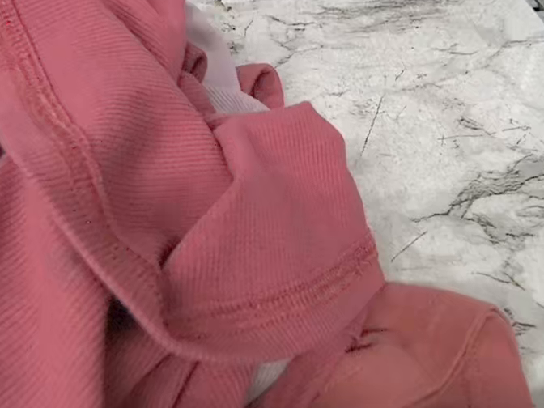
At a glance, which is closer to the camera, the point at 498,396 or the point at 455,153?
the point at 498,396

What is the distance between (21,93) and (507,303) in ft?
0.60

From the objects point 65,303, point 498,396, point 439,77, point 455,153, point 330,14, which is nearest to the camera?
point 65,303

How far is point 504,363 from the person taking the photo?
0.18 m

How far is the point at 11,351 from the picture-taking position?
114mm

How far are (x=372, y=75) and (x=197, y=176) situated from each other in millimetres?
209

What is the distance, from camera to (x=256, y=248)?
5.60 inches

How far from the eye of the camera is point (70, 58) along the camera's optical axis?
14.4 centimetres

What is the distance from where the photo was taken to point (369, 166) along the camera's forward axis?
27.0cm

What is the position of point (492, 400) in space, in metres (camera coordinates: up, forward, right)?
(-0.061, 0.174, 0.073)

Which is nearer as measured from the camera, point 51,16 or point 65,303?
point 65,303

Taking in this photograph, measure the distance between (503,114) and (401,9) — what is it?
0.13 meters

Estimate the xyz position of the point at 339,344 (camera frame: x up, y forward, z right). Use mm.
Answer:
(-42, 172, 22)

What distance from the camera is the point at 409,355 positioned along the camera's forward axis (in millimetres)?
180

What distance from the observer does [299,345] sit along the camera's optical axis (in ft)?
0.47

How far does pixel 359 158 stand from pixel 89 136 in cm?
16.8

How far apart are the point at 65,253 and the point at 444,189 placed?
188 millimetres

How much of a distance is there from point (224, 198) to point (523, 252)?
15.1 cm

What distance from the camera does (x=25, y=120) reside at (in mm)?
128

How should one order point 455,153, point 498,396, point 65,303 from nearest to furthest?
1. point 65,303
2. point 498,396
3. point 455,153

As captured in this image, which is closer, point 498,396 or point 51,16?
point 51,16

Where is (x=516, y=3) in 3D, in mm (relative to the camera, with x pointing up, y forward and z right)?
(138, 384, 179)

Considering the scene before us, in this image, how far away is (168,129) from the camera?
0.14 metres
